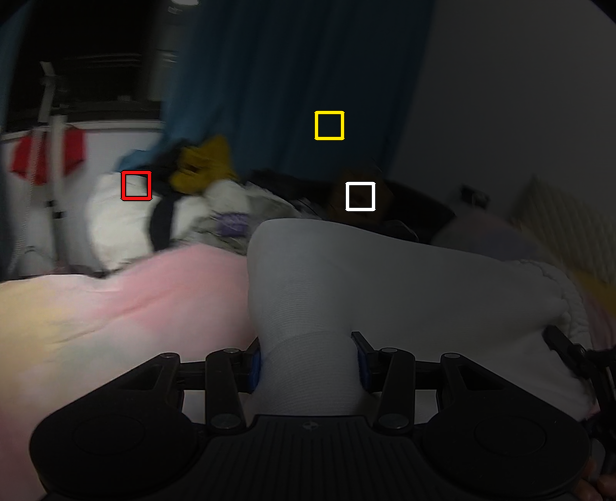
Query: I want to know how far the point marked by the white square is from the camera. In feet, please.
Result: 4.7
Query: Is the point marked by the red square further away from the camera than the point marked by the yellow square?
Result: nope
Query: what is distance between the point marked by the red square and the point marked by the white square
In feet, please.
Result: 3.4
